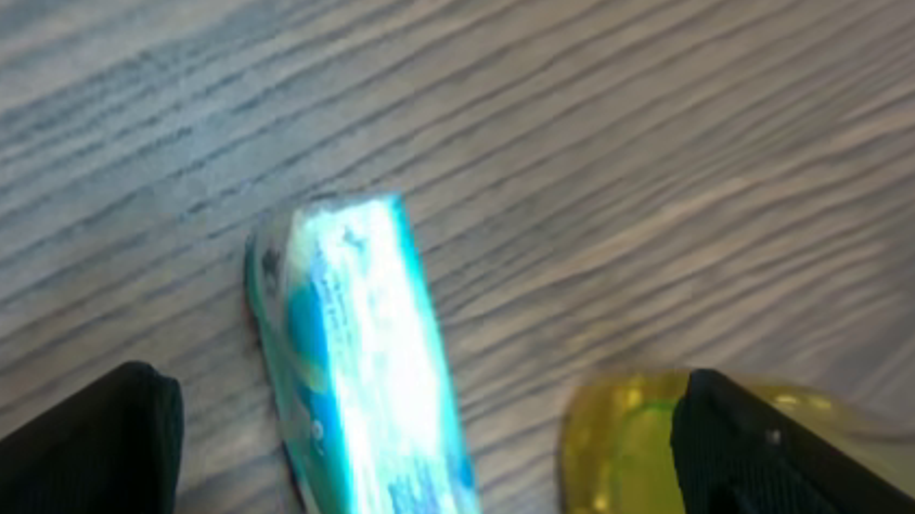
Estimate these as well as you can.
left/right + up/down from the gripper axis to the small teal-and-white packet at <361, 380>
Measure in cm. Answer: 1.0 centimetres left / 2.6 centimetres down
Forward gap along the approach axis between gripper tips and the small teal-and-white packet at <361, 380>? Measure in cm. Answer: 3.1 centimetres
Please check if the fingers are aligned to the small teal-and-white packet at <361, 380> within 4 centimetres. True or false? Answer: true
